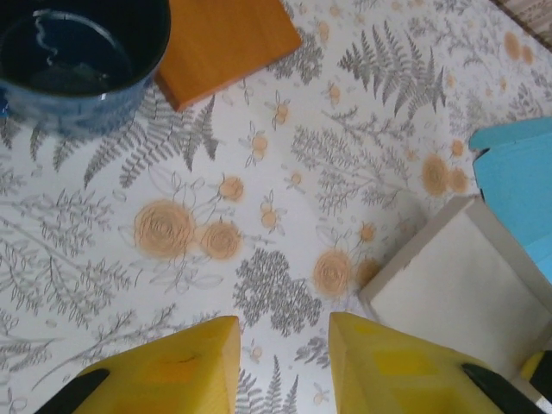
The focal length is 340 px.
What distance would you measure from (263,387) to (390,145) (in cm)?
25.1

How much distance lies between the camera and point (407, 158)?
1.152 feet

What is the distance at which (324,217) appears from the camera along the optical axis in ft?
0.967

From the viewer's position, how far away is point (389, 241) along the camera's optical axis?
1.083 feet

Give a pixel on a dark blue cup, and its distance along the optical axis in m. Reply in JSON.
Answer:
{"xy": [78, 52], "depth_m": 0.207}

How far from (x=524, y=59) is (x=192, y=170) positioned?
0.521 m

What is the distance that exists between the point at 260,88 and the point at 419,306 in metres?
0.242

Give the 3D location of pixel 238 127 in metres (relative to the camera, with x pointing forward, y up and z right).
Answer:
(0.261, 0.062, -0.031)

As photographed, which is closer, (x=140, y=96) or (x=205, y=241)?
(x=140, y=96)

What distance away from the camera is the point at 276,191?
274mm

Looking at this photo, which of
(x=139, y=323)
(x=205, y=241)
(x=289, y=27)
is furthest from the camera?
(x=289, y=27)

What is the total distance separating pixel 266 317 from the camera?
0.860 feet

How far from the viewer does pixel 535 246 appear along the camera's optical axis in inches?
16.75

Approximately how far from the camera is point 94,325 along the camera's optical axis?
206mm

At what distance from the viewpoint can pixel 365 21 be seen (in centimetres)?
33.5

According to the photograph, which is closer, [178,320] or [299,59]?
[178,320]

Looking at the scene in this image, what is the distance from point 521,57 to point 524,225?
0.822ft

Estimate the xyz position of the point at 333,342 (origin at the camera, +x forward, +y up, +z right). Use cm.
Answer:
(8.6, -3.5, 1.4)

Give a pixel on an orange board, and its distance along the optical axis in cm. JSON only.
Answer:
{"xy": [224, 43], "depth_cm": 24.1}
